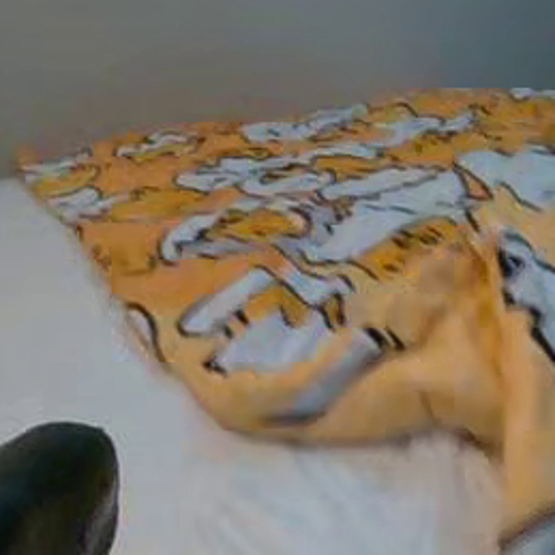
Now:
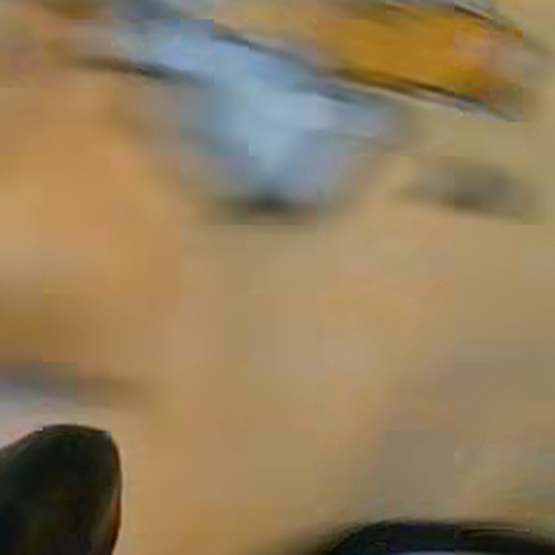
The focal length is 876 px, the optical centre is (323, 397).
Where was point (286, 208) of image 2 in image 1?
out of view
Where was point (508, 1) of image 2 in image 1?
out of view
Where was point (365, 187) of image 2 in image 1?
out of view
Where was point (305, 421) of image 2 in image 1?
out of view
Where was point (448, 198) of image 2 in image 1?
out of view
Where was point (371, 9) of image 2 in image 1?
out of view
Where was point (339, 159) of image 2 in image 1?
out of view
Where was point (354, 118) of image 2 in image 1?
out of view
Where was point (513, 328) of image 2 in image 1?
out of view
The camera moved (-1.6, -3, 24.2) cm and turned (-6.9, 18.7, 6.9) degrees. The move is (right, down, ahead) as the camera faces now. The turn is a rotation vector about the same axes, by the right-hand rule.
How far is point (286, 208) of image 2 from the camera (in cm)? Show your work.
Same point in image 1: out of view, so can't triangulate
Depth by eye ≈ 18.1 cm
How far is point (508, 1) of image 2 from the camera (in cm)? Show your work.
Same point in image 1: out of view, so can't triangulate
Depth by eye ≈ 46.7 cm
